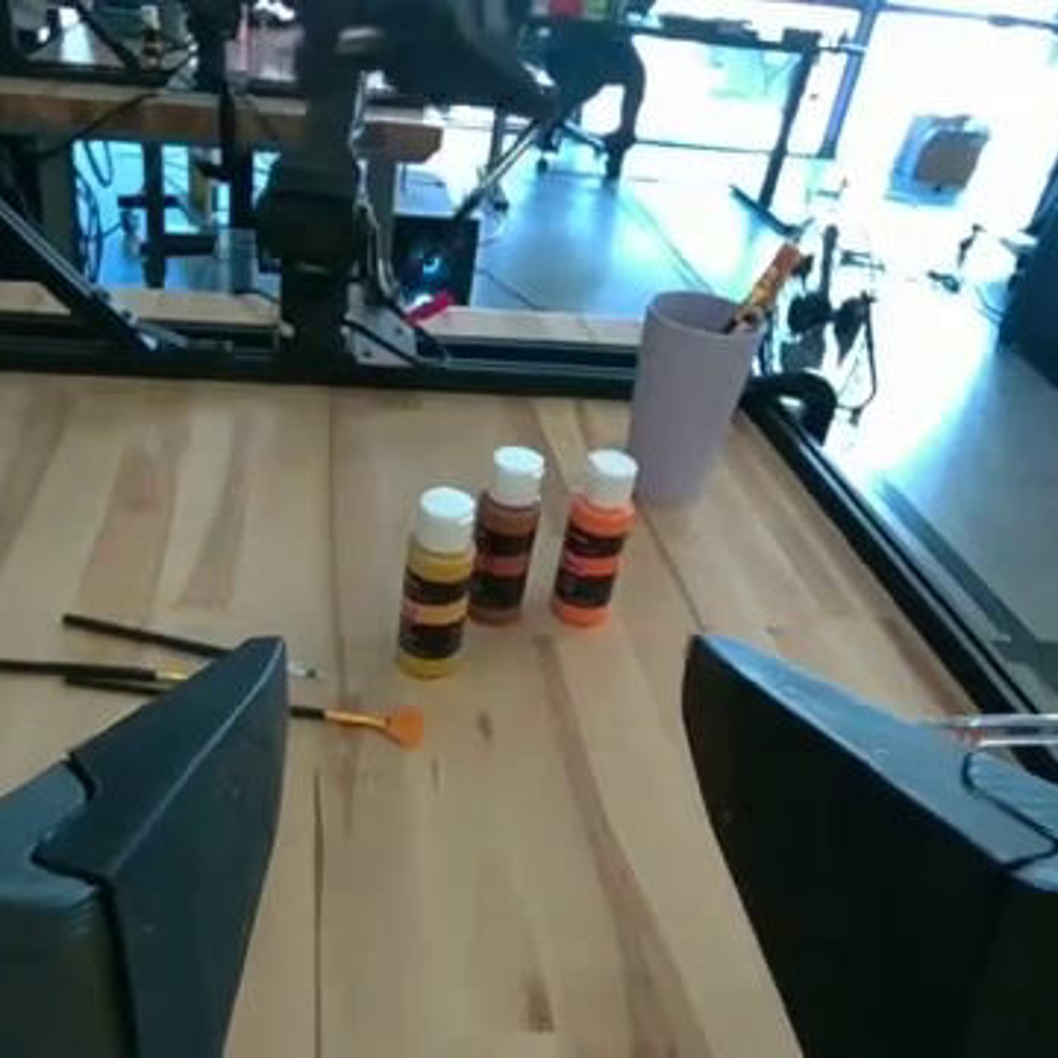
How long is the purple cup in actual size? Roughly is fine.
Around 15 cm

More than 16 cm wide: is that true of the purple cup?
No

